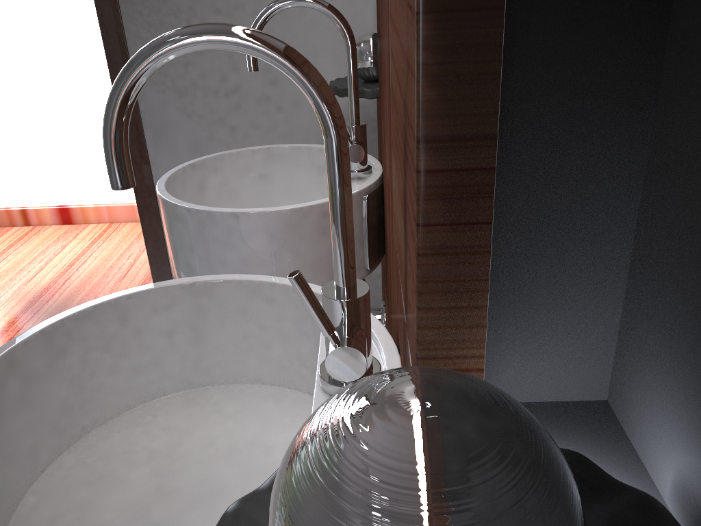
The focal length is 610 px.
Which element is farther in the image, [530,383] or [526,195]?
[530,383]

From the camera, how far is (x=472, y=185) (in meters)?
0.31

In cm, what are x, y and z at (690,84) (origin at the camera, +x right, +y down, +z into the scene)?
(15, -8, 26)

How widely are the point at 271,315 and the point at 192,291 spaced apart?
10cm

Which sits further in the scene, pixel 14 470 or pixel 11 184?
pixel 11 184

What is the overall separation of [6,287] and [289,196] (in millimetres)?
1959

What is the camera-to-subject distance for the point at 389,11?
57 centimetres

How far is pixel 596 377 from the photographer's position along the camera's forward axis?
1.19 feet

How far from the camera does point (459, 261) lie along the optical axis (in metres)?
0.33

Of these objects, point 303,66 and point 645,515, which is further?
point 303,66

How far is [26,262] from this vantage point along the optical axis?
2946mm

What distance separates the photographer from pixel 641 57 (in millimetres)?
285

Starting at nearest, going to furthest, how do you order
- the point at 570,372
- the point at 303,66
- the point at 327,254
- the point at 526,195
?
1. the point at 526,195
2. the point at 570,372
3. the point at 303,66
4. the point at 327,254

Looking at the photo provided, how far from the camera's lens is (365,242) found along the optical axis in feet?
3.46

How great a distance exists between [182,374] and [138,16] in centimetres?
104

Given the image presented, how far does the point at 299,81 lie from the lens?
1.43 ft

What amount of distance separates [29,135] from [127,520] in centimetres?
312

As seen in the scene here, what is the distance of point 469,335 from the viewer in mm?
348

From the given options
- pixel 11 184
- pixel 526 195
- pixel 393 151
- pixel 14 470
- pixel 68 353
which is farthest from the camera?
pixel 11 184

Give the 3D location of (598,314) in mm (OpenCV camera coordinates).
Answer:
(141, 29, 344)

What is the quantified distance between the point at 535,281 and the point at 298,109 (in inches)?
50.9

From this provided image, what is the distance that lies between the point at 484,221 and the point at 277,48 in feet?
0.68

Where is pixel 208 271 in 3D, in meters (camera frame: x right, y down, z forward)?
(-0.24, 0.01, 1.01)
